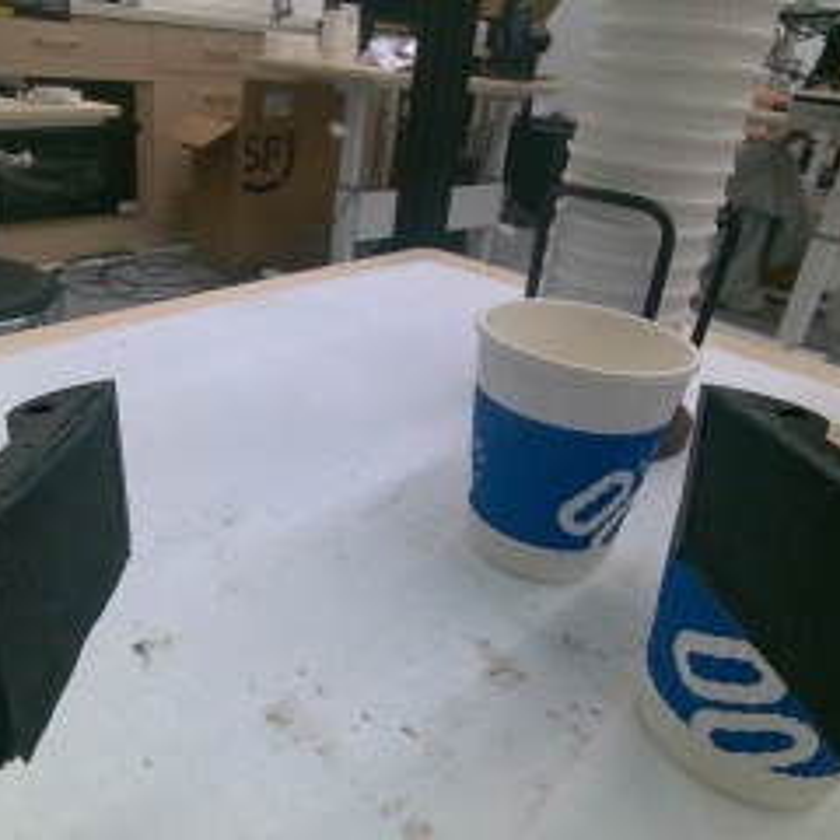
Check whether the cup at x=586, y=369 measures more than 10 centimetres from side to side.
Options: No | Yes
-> No
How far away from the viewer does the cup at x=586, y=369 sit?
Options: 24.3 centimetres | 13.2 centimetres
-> 24.3 centimetres
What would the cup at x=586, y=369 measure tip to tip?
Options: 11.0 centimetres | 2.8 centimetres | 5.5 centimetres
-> 11.0 centimetres
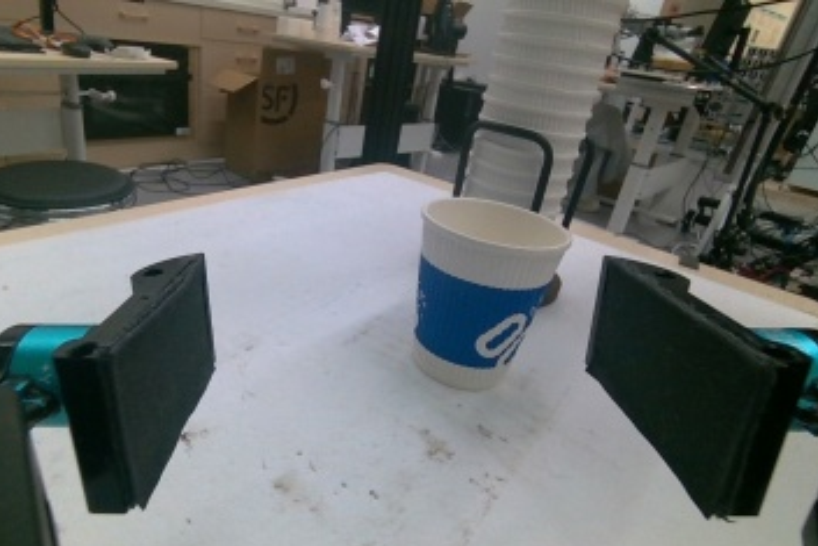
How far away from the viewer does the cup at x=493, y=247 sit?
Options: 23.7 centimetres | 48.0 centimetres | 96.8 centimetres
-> 23.7 centimetres
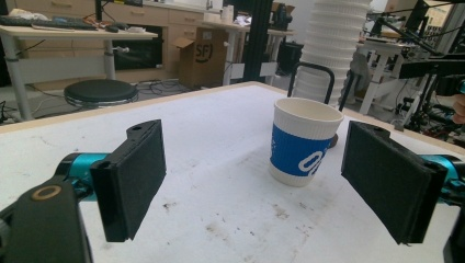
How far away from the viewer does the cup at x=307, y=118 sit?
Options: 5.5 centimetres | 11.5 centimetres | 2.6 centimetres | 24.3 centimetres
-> 24.3 centimetres
